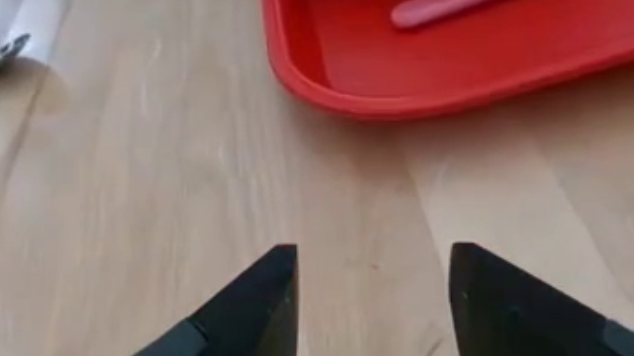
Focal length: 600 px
### Tell me the distance between the camera and the spot at pixel (360, 191). Give it in mm.
226 mm

### Tell me the distance between the camera and the spot at pixel (52, 34). Give it in mm.
390 mm

### Tell me the distance between the camera and the spot at pixel (217, 236). Give it in mm.
230 mm

